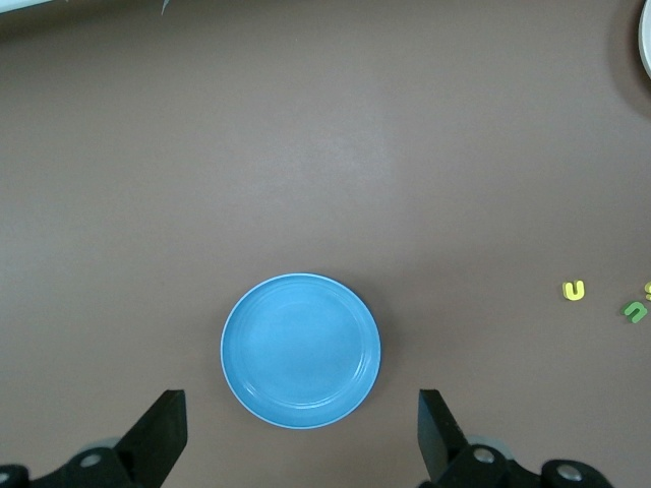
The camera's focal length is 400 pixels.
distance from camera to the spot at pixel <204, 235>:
500 mm
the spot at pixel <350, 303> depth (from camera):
496 mm
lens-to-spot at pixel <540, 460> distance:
524 mm
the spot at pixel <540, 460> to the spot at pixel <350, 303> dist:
336 mm
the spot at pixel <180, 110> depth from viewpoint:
488 mm
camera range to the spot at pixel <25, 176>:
494 mm
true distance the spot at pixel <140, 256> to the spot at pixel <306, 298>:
219 mm
